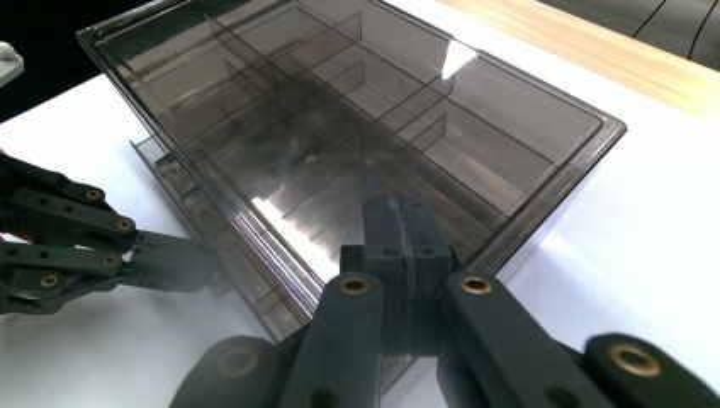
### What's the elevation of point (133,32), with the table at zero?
About 9.9 centimeters

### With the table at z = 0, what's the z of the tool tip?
About 10.7 centimeters

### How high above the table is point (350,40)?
About 7.0 centimeters

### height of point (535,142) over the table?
About 7.4 centimeters

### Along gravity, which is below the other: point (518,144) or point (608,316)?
Point (608,316)

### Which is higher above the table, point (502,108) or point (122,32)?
Point (122,32)

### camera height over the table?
About 20.5 centimeters

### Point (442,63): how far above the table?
About 8.3 centimeters

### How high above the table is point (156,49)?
About 8.8 centimeters

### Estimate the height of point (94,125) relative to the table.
About 0.0 centimeters

